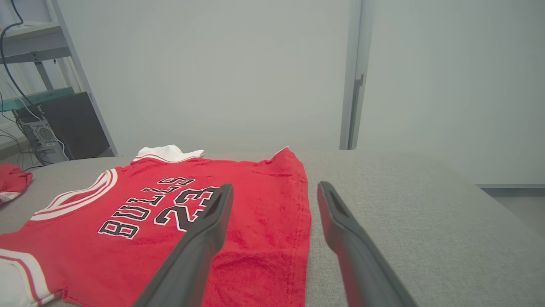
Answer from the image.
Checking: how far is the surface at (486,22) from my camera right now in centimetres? approx. 58.8 cm
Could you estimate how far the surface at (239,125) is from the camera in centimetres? approx. 82.3 cm
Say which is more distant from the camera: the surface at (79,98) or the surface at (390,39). the surface at (79,98)
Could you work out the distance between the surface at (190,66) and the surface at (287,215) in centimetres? approx. 69.6 cm
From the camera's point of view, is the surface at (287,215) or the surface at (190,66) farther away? the surface at (190,66)
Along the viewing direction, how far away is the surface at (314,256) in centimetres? approx. 23.9 cm
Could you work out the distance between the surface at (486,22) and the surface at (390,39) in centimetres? approx. 28.3 cm
